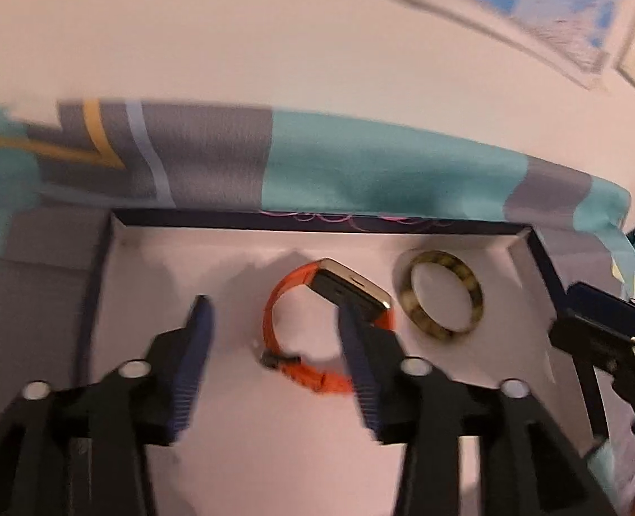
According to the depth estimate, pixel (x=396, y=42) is nineteen centimetres from the camera.
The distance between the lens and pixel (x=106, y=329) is fourteen centimetres.
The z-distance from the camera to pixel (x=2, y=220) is fifteen centimetres.
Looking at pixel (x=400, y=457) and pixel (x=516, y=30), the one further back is pixel (x=516, y=30).
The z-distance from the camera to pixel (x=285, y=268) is nineteen centimetres.
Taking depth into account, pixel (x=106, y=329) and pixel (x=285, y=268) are ten centimetres apart.
